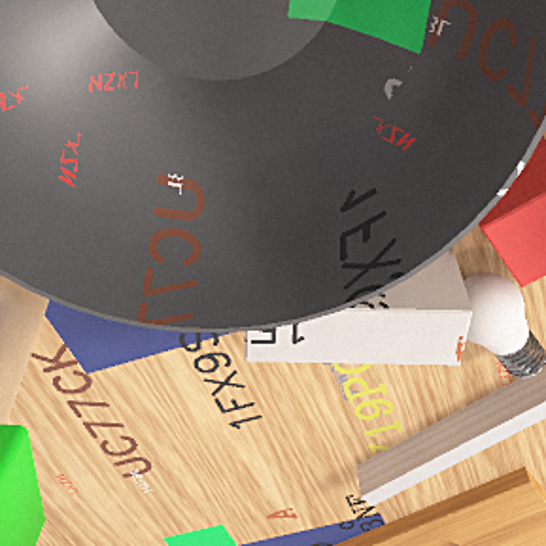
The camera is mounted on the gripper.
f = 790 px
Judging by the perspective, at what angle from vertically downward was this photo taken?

37°.

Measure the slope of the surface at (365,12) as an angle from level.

37°.

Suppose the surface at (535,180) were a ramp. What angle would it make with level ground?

90°.

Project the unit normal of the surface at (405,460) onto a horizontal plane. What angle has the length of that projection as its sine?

89°.

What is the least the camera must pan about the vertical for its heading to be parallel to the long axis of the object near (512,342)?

37°.

